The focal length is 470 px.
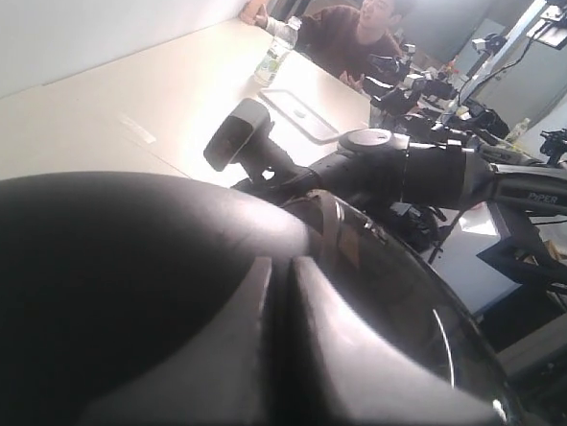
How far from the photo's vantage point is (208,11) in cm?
142.3

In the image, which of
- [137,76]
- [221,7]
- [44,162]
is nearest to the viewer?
[44,162]

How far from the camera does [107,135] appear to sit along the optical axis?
2.805 feet

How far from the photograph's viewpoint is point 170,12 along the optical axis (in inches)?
45.79

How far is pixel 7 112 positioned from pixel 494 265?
1186 millimetres

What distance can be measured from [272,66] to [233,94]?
0.206 m

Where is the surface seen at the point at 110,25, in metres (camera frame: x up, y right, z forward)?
(0.375, -0.345, 0.932)

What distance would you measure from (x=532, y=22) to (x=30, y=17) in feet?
3.984

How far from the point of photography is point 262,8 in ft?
6.232

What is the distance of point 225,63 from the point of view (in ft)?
4.782

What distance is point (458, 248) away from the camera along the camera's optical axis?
130.3 cm

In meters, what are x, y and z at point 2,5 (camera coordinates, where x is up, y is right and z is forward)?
(0.278, -0.376, 0.623)

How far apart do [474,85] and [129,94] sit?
3.037 ft

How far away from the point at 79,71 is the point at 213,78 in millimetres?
442

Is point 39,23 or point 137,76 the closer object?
point 39,23

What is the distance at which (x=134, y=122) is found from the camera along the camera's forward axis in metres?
0.933

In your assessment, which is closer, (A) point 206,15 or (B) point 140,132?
(B) point 140,132

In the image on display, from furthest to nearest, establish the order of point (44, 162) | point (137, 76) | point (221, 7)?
point (221, 7), point (137, 76), point (44, 162)

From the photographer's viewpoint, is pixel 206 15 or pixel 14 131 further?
pixel 206 15

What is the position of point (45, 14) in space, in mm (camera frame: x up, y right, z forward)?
(306, -367, 721)

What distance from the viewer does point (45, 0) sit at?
698mm

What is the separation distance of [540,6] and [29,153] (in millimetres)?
1253

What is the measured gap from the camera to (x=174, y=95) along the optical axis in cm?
110.7
